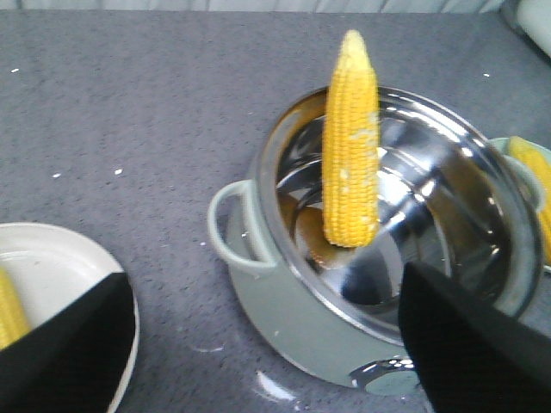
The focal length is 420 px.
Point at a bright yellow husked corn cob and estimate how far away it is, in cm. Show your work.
Pixel: (350, 131)
Opposite edges: (349, 246), (351, 30)
Apparent span = √((351 - 349)² + (246 - 30)²) = 216 px
Physical span ≈ 18.2 cm
Distance from the camera = focal length × physical span / apparent span = 420 × 18.2 / 216 = 35.4 cm
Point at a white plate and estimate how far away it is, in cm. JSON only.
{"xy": [52, 262], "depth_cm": 36.6}
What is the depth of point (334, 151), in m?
0.36
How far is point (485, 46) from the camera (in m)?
0.75
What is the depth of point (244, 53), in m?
0.58
